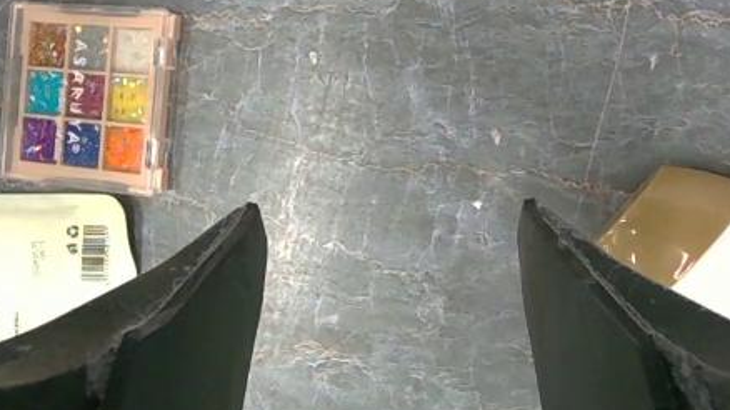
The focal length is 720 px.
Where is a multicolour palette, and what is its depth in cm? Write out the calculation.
Location: (90, 54)
Opposite edges: (81, 188), (96, 7)
Apparent span = √((96 − 81)² + (188 − 7)²) = 182 px
True span ≈ 7.1 cm
Depth = focal length × true span / apparent span = 720 × 7.1 / 182 = 28.1 cm
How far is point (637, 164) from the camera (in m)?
0.239
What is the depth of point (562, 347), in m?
0.111
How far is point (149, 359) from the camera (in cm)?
8.1
